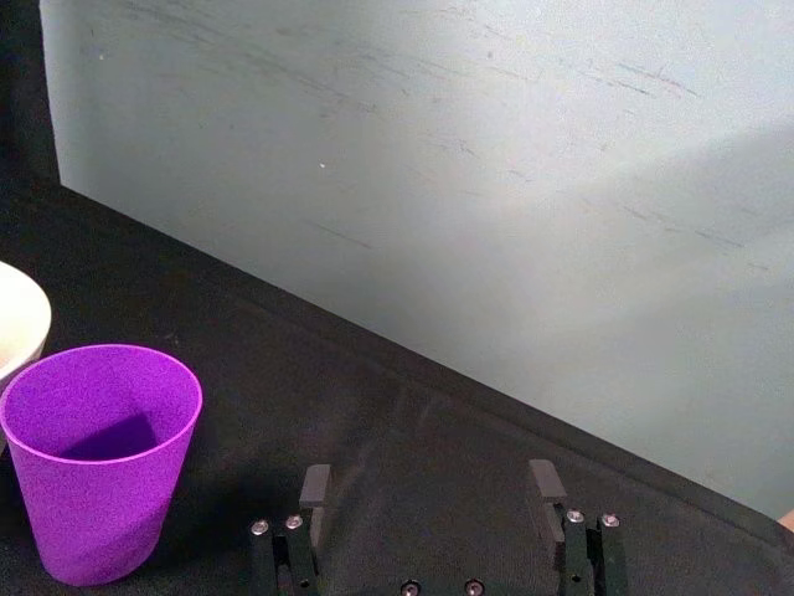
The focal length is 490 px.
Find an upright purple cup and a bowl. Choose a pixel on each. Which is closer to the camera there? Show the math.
Upright purple cup: at (99, 465), depth ~ 15.2 cm
Bowl: at (19, 323), depth ~ 22.8 cm
Comparison: 15.2 < 22.8
Closer to the camera: upright purple cup
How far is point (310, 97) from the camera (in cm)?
67.8
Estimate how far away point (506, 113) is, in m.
0.606
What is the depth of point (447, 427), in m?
0.351
